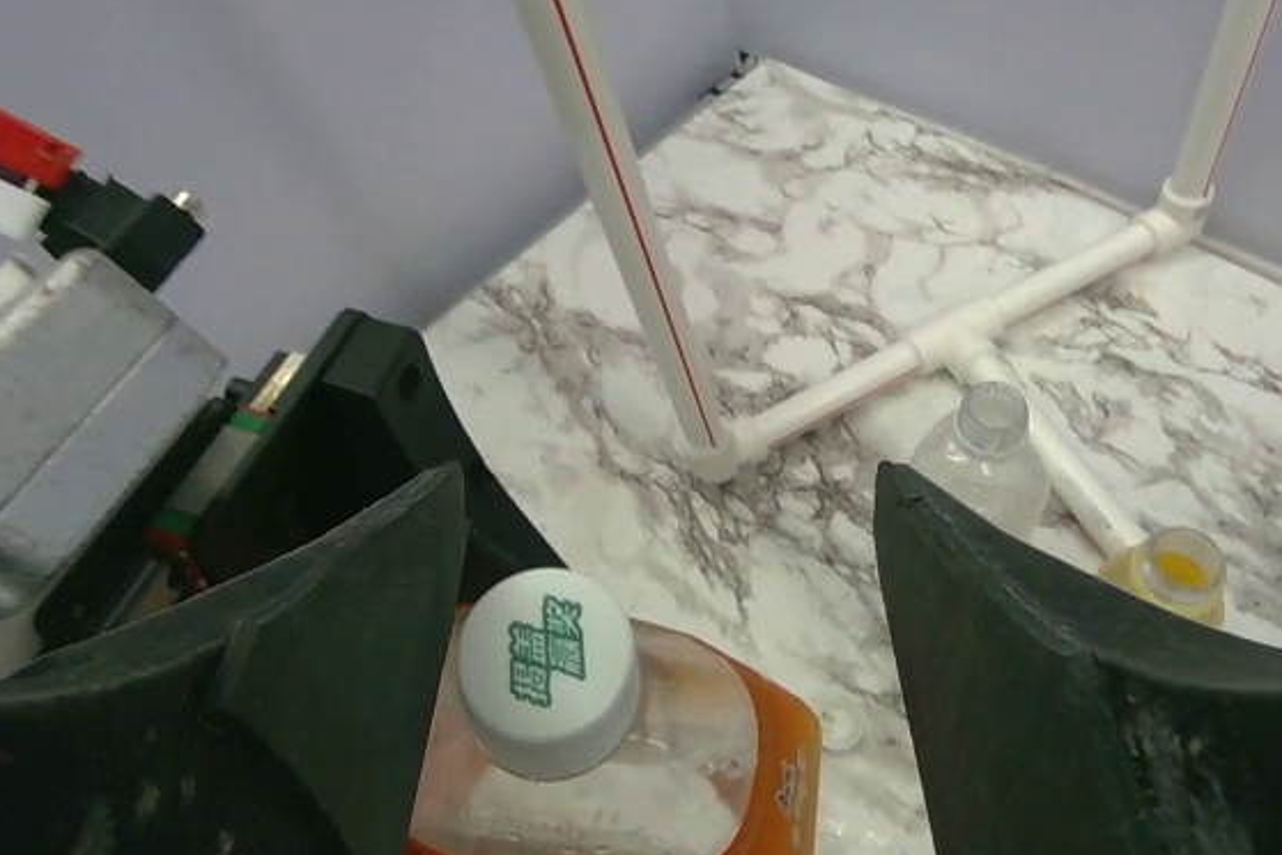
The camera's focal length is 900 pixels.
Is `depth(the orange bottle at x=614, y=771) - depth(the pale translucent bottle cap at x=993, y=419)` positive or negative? negative
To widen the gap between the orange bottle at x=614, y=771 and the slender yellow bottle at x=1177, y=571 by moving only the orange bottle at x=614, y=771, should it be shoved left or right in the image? left
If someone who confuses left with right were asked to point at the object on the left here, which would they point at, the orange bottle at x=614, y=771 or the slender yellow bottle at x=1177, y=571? the slender yellow bottle
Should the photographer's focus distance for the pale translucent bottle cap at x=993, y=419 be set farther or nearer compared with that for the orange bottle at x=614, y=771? farther
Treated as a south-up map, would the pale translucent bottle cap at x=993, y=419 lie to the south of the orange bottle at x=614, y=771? yes
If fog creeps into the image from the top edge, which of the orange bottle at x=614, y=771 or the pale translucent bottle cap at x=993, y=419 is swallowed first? the pale translucent bottle cap
